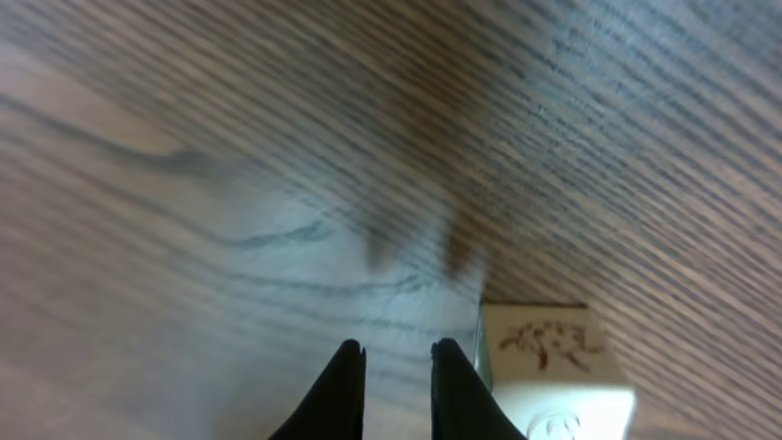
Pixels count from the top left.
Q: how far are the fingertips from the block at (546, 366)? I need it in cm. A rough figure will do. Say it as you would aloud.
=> four centimetres
